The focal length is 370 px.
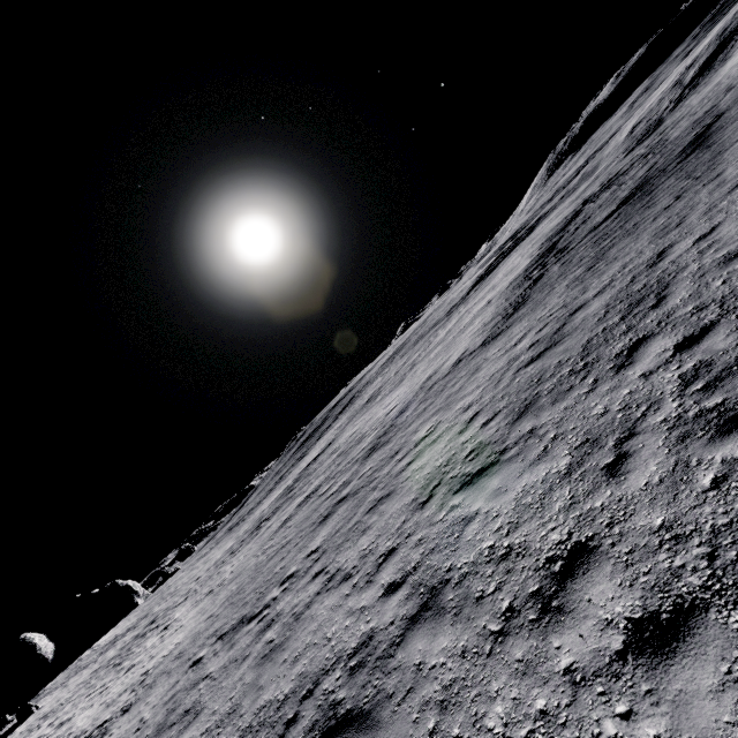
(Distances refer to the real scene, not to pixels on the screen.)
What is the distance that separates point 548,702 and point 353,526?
7789 mm

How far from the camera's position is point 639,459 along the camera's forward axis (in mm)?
4176

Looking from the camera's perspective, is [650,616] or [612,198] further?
[612,198]

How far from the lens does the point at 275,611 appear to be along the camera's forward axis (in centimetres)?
971

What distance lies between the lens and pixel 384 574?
6.65 m

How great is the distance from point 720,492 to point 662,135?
25.6 m

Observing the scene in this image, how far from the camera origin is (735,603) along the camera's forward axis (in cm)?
253

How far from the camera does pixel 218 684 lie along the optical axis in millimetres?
8680

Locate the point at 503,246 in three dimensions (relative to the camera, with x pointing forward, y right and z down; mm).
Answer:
(70000, 25484, -23297)

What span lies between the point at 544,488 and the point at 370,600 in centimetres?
356

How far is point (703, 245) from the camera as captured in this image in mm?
7227

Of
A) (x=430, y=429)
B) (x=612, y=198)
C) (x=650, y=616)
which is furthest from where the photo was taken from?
(x=612, y=198)

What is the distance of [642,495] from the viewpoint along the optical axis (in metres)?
3.77

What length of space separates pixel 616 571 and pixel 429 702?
2316mm

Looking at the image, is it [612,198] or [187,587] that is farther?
[187,587]

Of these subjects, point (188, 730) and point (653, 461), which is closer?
point (653, 461)

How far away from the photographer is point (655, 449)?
4.11 meters

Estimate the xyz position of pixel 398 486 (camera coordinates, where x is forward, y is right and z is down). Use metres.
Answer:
(9.97, 0.79, 3.16)

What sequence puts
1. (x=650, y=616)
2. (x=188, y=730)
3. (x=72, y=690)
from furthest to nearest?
(x=72, y=690) → (x=188, y=730) → (x=650, y=616)

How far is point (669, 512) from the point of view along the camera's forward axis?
11.2 feet

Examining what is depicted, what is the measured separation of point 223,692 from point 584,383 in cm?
992

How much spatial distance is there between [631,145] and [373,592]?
37761mm

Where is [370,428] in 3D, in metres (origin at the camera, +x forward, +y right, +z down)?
(23.17, 0.11, 3.73)
